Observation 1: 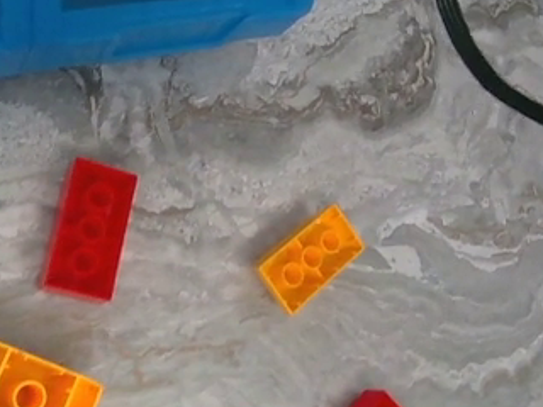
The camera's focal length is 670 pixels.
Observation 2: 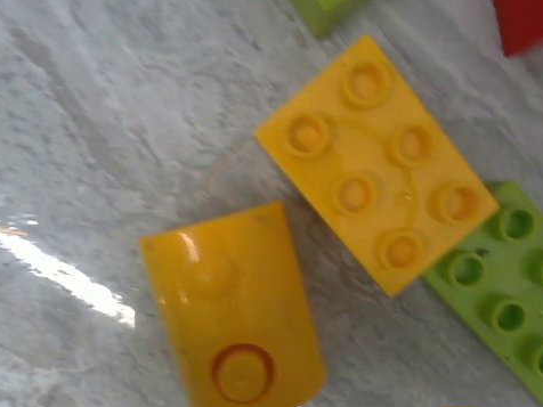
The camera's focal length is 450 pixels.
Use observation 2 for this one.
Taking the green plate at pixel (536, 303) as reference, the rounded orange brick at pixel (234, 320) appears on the left side in the photo.
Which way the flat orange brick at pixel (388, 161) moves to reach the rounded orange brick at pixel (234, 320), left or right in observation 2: left.
